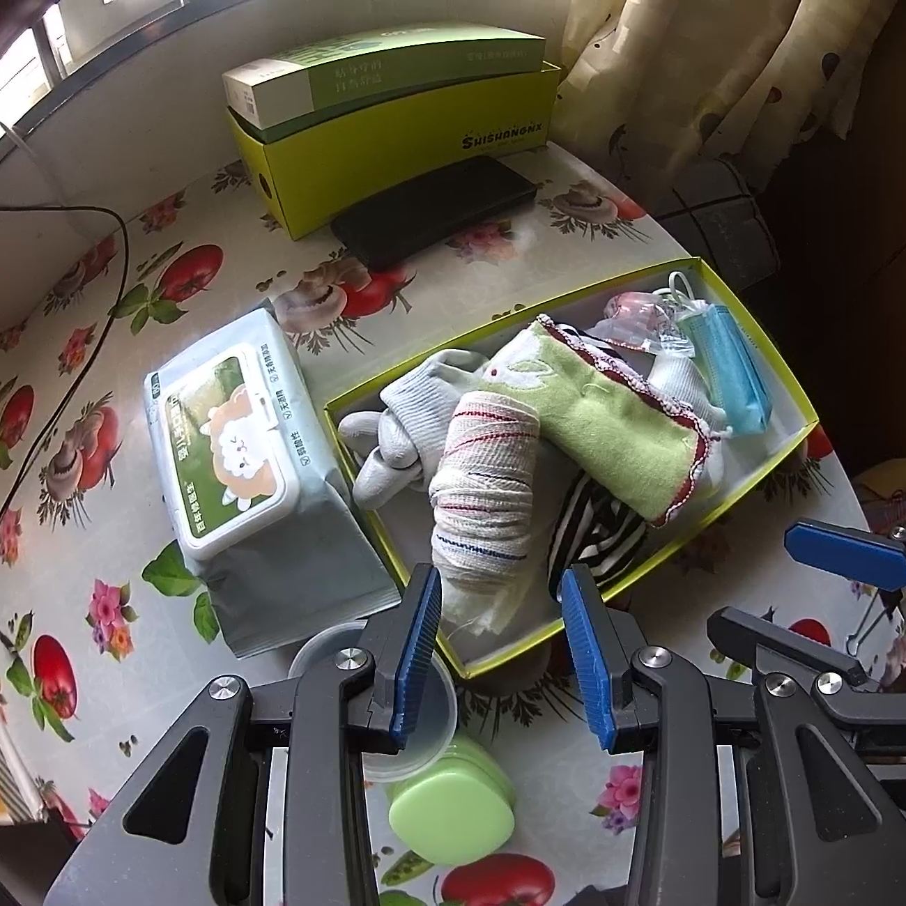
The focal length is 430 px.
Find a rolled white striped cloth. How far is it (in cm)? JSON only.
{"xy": [483, 481], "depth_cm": 16.7}
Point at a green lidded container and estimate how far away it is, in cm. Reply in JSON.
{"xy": [451, 802], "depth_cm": 13.4}
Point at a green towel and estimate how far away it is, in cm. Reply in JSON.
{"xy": [610, 425], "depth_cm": 18.7}
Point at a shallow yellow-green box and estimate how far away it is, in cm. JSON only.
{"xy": [789, 380], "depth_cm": 24.9}
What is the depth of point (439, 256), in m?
0.29
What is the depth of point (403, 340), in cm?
26.0
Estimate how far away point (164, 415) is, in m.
0.17
